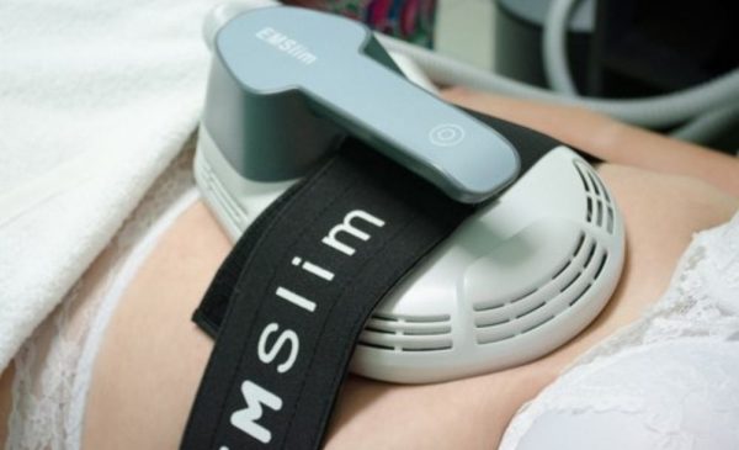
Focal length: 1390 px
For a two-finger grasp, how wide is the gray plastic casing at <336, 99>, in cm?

Approximately 8.9 cm

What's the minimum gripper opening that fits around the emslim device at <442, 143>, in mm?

Approximately 151 mm

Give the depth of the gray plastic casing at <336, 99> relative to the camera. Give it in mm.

Approximately 762 mm

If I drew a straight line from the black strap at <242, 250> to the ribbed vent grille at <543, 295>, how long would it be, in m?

Approximately 0.171 m

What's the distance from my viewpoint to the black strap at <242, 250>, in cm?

Approximately 78.1 cm

